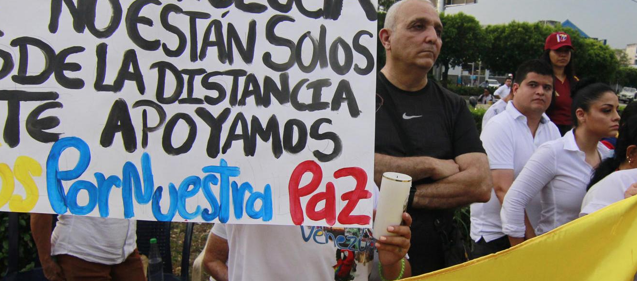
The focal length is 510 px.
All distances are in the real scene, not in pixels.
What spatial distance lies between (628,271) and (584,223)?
19 centimetres

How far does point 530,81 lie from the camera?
3.28 m

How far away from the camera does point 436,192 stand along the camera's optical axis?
2044 mm

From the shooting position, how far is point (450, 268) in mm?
1345

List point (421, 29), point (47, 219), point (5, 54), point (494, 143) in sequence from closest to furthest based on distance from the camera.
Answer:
point (5, 54), point (421, 29), point (47, 219), point (494, 143)

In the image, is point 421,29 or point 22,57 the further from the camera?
point 421,29

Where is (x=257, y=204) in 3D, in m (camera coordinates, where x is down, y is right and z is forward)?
(0.19, -0.18, 1.48)

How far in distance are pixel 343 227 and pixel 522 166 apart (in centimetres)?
187

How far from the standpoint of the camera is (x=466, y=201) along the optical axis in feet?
6.79

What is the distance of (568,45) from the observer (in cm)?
444

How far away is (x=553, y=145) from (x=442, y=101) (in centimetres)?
79

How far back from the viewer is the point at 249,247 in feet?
5.63

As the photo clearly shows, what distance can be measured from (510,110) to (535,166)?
0.68 meters

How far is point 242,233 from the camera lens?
175 cm

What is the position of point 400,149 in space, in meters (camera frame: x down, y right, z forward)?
(0.04, 0.34, 2.10)

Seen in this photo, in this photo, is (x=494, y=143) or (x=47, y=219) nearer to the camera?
(x=47, y=219)

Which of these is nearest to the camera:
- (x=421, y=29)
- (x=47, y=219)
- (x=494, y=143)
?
(x=421, y=29)

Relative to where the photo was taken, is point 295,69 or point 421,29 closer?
point 295,69

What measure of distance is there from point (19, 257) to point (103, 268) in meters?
1.20

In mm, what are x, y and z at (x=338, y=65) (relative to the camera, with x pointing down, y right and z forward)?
(-235, 63, 1568)

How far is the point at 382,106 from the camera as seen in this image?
2169 millimetres

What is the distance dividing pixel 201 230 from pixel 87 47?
419 centimetres

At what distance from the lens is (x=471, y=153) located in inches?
84.9
